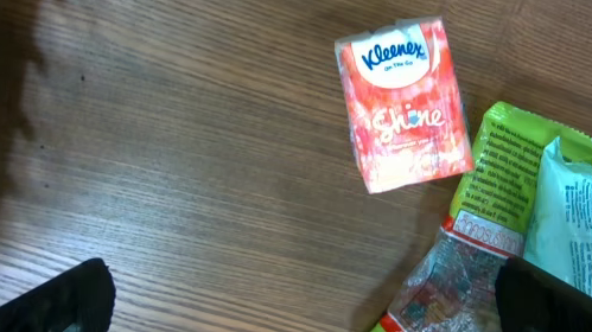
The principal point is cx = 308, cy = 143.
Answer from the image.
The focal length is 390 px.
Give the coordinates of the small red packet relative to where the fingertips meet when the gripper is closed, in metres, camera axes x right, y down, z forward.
0.049, -0.035, 0.085
